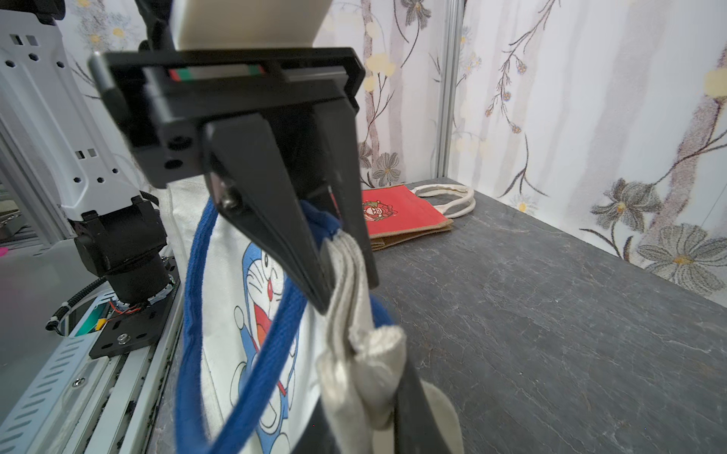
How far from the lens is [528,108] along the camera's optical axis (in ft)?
1.993

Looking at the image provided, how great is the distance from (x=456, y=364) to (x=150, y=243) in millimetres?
427

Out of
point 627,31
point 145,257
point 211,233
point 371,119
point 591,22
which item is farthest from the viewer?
point 371,119

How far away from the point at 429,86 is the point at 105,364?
89.5 centimetres

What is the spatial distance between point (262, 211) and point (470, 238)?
1.664 ft

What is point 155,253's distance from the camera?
1.247 ft

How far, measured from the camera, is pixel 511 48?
2.045 feet

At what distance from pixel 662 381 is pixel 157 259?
650 millimetres

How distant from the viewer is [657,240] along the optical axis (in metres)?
0.437

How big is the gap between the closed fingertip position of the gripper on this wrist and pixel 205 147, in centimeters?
9.9

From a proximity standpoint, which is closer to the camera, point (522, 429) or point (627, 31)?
point (522, 429)

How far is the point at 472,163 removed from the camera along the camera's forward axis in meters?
0.787

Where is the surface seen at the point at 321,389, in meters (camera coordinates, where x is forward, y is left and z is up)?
(0.072, 0.013, -0.044)

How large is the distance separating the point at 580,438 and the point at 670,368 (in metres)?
0.156

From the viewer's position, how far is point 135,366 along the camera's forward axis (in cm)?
31.0

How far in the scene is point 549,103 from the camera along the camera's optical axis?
565mm

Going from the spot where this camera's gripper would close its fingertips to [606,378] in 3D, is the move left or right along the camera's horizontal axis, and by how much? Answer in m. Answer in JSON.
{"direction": "right", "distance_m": 0.258}

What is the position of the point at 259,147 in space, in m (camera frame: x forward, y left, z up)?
(0.097, 0.042, 0.026)

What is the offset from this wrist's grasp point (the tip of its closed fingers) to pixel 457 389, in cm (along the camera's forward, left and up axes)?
(17.9, -9.4, -11.8)

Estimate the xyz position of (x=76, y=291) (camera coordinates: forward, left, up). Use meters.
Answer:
(0.431, 0.495, -0.112)

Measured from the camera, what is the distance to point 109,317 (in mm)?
377

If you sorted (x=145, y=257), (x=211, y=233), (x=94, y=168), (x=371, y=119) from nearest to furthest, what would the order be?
(x=211, y=233)
(x=94, y=168)
(x=145, y=257)
(x=371, y=119)

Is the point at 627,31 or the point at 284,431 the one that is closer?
the point at 284,431

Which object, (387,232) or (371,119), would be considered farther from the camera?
(371,119)

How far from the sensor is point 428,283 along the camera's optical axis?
42.1 centimetres

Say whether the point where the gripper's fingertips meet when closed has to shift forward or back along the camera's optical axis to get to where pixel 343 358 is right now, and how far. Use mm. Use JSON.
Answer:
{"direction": "back", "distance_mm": 18}
